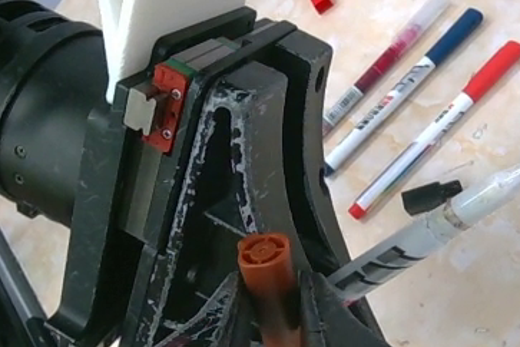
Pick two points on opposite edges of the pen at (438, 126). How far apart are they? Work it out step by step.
Physical size ~ 14.1 cm
Endpoints: (353, 216), (519, 43)
Apparent size = sqrt((519 - 353)**2 + (216 - 43)**2) = 240 px
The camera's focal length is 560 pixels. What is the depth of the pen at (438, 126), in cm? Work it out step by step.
Depth = focal length * physical size / apparent size = 560 * 14.1 / 240 = 32.9 cm
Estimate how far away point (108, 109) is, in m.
0.124
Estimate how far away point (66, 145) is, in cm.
14.8
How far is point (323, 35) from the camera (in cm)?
41.9
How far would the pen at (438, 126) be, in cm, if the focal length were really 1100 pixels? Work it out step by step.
Depth = focal length * physical size / apparent size = 1100 * 14.1 / 240 = 64.6 cm
